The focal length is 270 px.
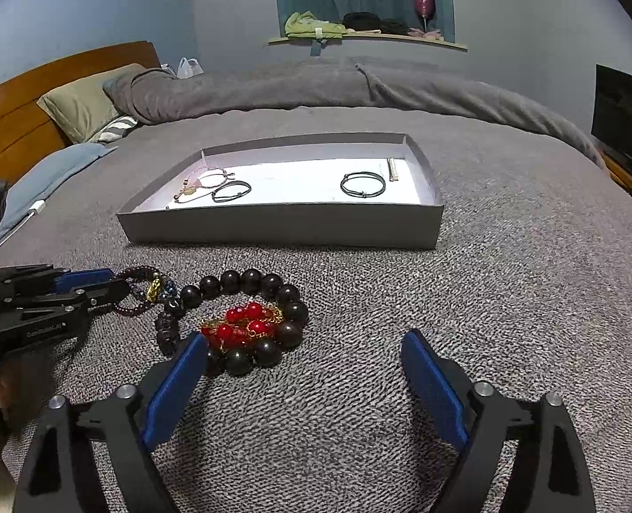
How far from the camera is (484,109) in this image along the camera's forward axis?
0.556 m

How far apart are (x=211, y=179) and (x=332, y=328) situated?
0.284 meters

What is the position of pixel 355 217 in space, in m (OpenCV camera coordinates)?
(0.027, -0.026, 0.182)

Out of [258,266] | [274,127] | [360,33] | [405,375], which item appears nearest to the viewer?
[405,375]

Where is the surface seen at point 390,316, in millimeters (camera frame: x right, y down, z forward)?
(41, 33, 145)

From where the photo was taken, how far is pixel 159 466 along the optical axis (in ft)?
0.273

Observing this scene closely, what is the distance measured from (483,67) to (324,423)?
2.554 meters

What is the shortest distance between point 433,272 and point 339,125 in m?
0.428

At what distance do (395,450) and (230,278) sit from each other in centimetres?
13.9

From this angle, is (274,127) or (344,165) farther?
(274,127)

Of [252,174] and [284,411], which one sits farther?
[252,174]

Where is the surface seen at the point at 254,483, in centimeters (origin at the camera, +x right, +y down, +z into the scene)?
(-2.5, 9.6, 8.4)

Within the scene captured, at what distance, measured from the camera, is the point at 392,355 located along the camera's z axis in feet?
0.405

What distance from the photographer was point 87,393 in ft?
0.337

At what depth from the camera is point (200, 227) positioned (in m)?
0.208

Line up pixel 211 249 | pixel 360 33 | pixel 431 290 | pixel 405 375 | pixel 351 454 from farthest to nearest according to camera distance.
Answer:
1. pixel 360 33
2. pixel 211 249
3. pixel 431 290
4. pixel 405 375
5. pixel 351 454

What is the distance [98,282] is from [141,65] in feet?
5.538

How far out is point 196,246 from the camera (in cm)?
21.9

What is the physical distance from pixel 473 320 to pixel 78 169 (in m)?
0.967

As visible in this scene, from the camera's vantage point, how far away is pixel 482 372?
4.23 inches

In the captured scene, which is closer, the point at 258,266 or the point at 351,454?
the point at 351,454

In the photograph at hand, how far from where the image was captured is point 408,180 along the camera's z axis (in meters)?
0.277

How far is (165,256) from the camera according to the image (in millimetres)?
212
